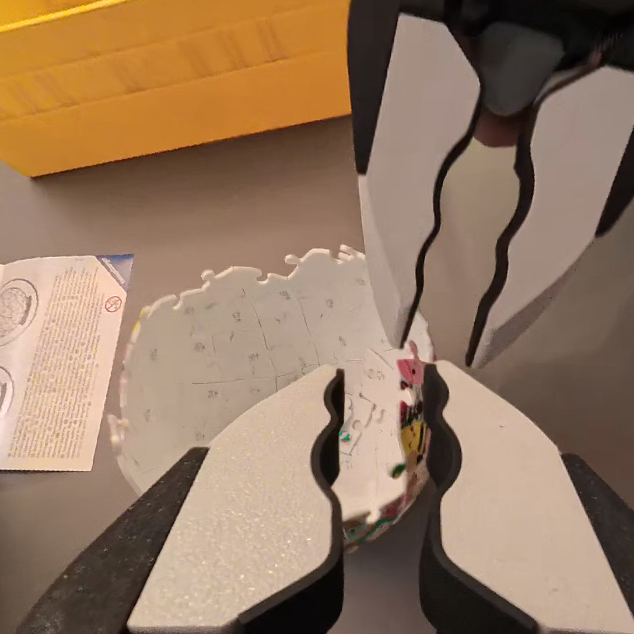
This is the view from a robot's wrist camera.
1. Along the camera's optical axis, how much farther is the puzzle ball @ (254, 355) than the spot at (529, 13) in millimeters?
98 millimetres.
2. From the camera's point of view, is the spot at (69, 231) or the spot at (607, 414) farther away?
The spot at (69, 231).
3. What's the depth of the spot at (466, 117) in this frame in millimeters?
139 millimetres.
